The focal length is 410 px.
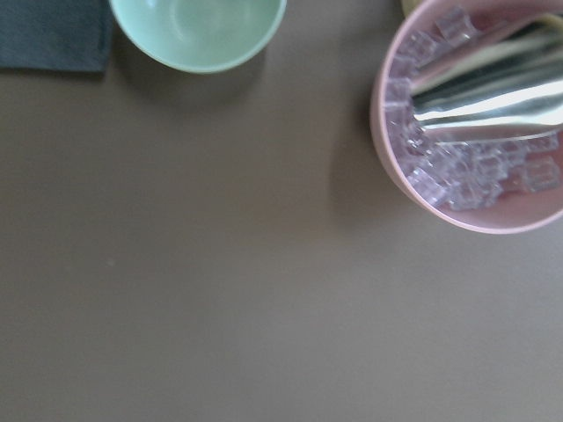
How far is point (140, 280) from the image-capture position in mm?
376

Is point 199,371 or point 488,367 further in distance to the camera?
point 488,367

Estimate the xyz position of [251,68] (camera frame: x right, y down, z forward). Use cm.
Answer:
(-3.0, -13.4, 38.4)

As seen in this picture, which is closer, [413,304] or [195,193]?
[195,193]

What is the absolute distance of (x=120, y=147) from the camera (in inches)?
14.71

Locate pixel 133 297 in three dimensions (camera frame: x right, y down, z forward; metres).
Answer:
(-0.138, 0.081, 0.376)

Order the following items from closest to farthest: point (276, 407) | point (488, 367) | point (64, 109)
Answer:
point (64, 109) → point (276, 407) → point (488, 367)

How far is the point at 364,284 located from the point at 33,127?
0.34 meters

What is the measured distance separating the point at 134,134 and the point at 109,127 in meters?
0.02

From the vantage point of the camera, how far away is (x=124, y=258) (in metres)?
0.38

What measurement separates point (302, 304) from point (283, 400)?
9.4 centimetres

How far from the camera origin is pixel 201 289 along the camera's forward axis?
1.255 feet

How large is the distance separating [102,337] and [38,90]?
231mm

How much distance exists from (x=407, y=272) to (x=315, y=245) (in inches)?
3.92

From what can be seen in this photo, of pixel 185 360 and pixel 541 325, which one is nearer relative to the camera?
pixel 185 360

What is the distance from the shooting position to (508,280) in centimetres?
42.7

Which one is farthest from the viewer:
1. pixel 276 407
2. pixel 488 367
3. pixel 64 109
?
pixel 488 367

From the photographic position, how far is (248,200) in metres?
0.39

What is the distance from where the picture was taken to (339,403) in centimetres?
40.3

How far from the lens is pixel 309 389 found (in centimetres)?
39.9

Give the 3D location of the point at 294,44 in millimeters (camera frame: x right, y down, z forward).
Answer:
(11, -158, 388)

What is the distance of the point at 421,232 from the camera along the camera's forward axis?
1.358 feet

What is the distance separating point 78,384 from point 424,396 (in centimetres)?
33.6
